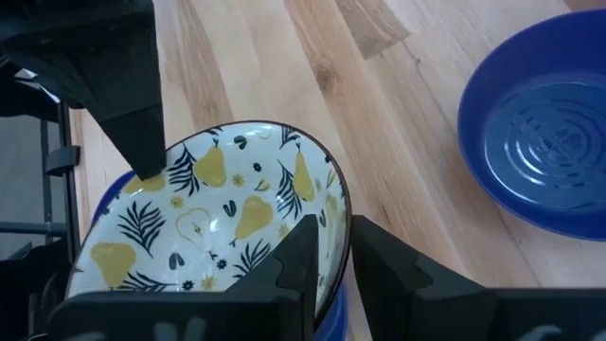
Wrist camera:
Does the pear-patterned bowl @ column 192, row 224 need to move down or up in the image so that it reaches the blue bowl @ column 533, row 107? up
Lateral avoidance of the pear-patterned bowl @ column 192, row 224: which direction should the gripper move? right
If we want the gripper closer to the blue bowl @ column 533, row 107, do we nudge it right or left? right
Would the gripper fingertips undershoot the pear-patterned bowl @ column 192, row 224 given a forward move of 0.1 m? Yes or no? No
If the gripper moves 0.04 m forward, will its fingertips undershoot the blue bowl @ column 533, row 107? Yes or no? Yes
